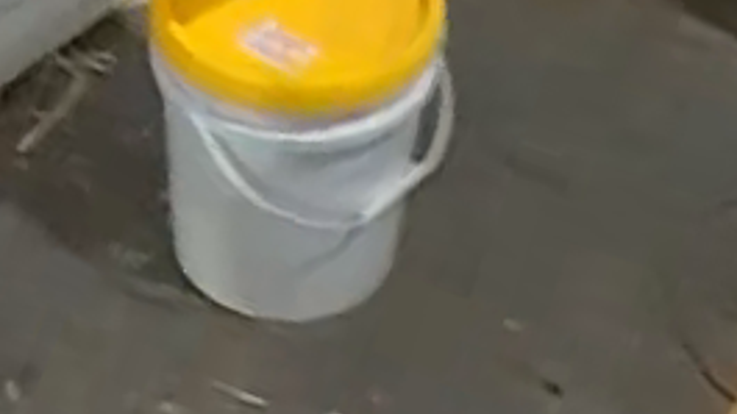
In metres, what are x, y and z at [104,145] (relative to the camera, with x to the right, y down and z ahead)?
(-0.320, -0.074, 1.906)

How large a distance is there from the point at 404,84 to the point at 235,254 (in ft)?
1.220

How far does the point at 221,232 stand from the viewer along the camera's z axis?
1.816 metres

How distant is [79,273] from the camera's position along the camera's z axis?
5.929ft

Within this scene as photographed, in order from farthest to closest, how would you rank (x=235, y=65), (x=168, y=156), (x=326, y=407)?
(x=168, y=156) → (x=326, y=407) → (x=235, y=65)

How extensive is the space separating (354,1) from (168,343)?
0.439 m

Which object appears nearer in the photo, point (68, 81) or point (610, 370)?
point (610, 370)

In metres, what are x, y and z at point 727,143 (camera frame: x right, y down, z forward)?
(0.455, -0.081, 1.995)

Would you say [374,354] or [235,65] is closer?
[235,65]

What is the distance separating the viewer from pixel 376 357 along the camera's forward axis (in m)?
1.743

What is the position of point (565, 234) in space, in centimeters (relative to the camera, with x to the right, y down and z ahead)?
(23.4, 3.3, 187.0)

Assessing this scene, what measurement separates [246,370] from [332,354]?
0.097m

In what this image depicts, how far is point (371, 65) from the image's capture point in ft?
5.031

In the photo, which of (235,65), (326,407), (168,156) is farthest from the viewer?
(168,156)

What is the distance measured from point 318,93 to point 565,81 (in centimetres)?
63.3

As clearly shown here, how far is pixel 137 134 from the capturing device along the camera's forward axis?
6.248ft

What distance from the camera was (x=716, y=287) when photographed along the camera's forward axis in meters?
1.808

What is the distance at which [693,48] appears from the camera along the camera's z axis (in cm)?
210.4

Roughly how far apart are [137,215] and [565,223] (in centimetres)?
50.9

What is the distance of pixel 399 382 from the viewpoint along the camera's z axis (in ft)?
5.611

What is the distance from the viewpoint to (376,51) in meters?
1.560

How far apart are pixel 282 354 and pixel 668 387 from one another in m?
0.425
